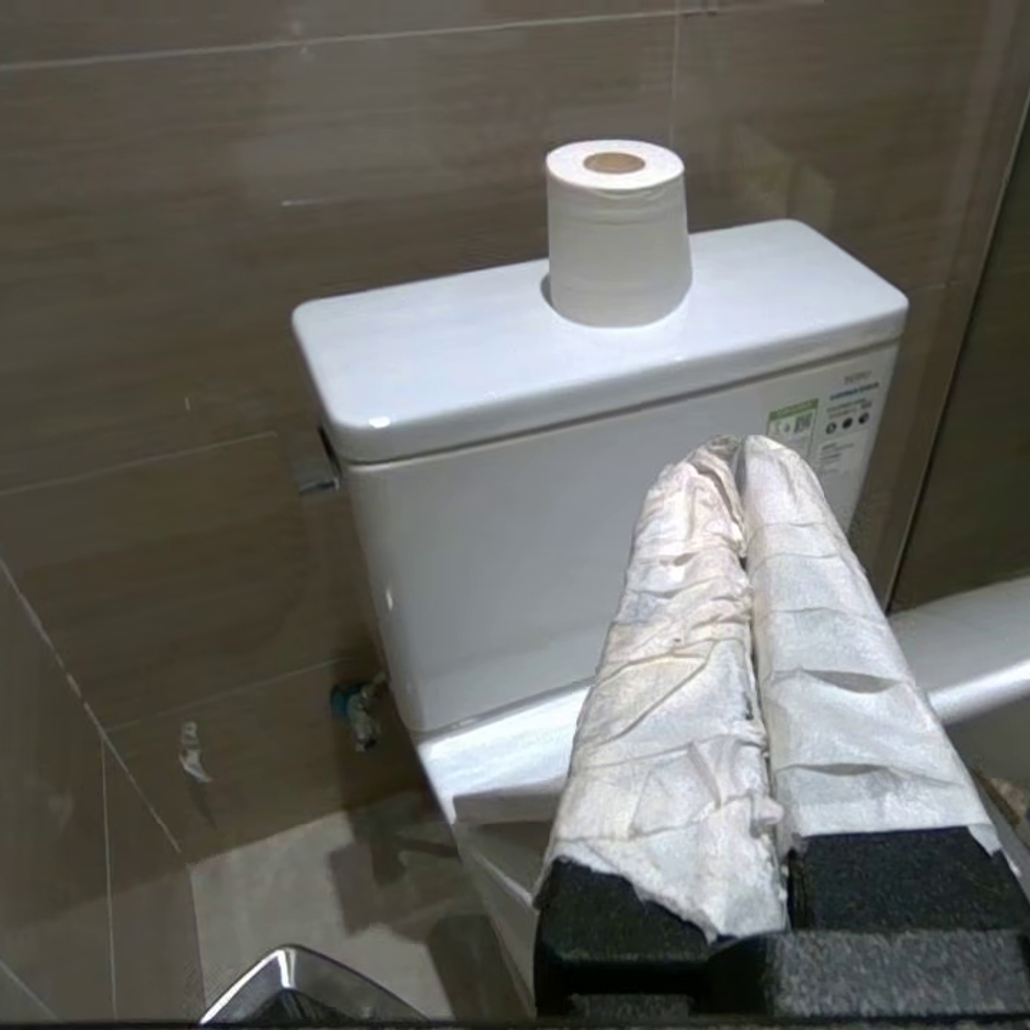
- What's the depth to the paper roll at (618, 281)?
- About 24.3 in
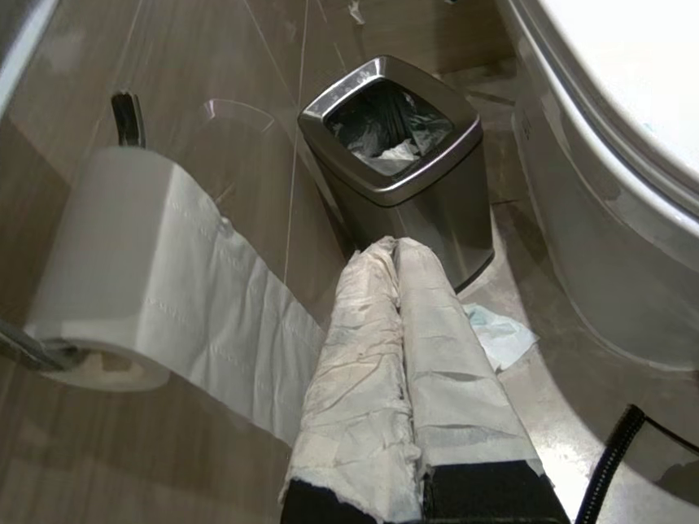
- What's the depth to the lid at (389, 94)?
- About 30.3 in
